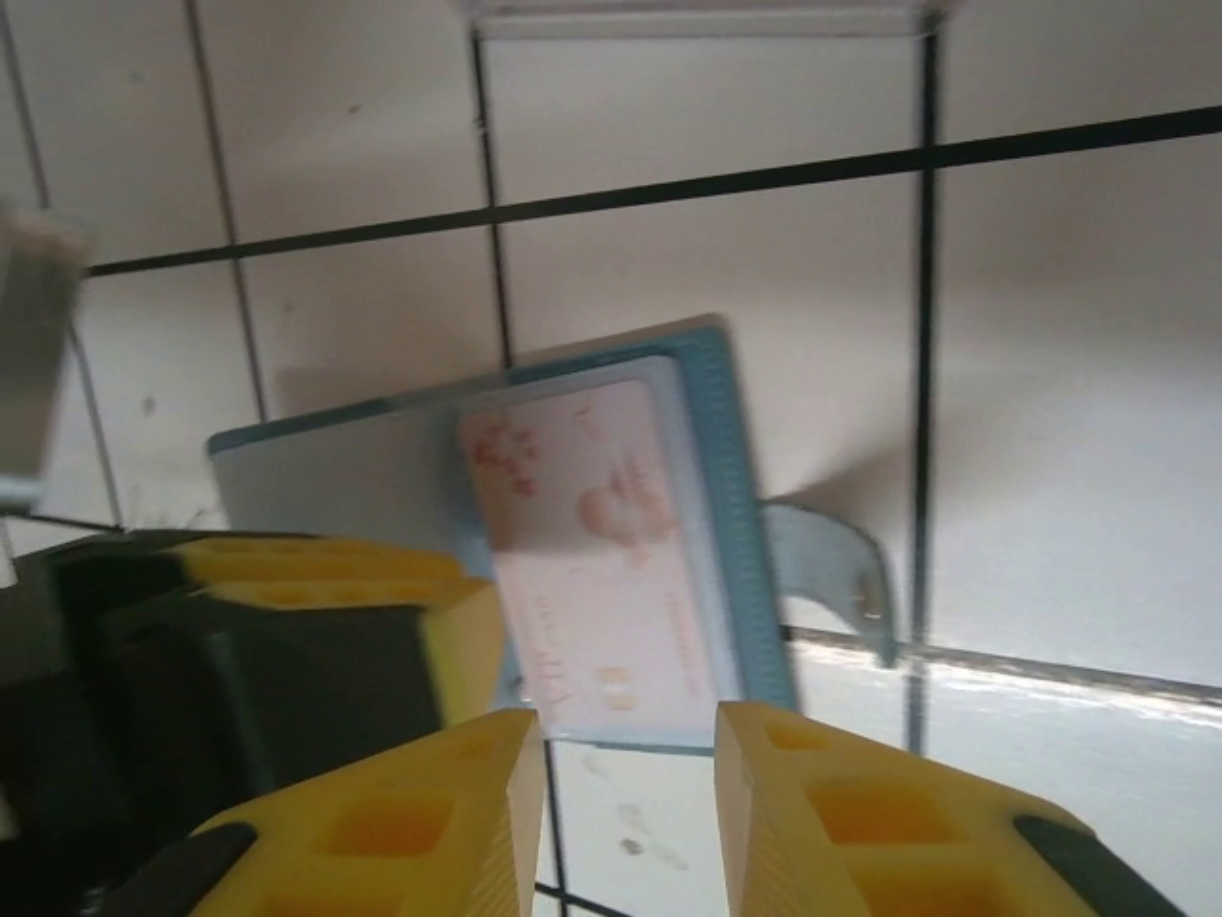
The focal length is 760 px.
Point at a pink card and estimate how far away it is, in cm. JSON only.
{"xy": [569, 469], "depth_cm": 18.8}
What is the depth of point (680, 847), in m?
0.20
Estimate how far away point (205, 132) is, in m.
0.23
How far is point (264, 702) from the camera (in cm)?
11.6
